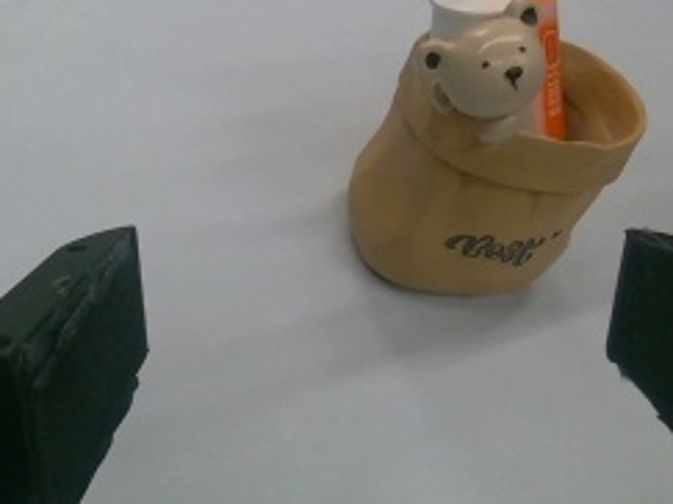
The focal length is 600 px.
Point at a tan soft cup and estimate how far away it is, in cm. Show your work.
Position in the image: (469, 206)
Edge pixels: (388, 117), (582, 211)
Size in the image = sqrt((582 - 388)^2 + (211 - 117)^2) = 216 px
Actual size: about 7.2 cm
Distance from the camera = focal length * actual size / size in the image = 600 * 7.2 / 216 = 20.0 cm
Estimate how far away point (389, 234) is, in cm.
21.1
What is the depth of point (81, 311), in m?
0.07
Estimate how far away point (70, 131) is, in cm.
25.0
